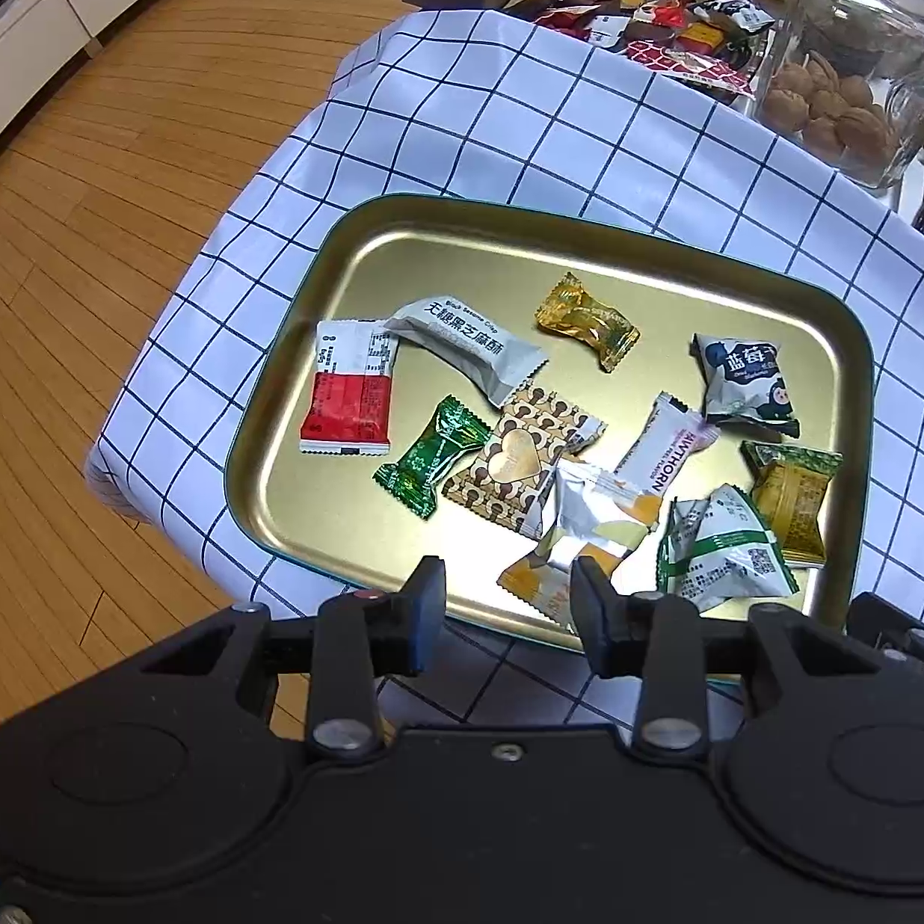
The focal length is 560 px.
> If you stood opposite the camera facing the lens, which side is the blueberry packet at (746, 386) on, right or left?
Left
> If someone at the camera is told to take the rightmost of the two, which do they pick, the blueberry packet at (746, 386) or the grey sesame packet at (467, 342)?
The blueberry packet
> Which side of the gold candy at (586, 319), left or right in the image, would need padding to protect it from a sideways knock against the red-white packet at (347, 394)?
Left
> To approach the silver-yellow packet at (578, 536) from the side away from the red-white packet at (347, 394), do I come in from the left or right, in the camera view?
Right
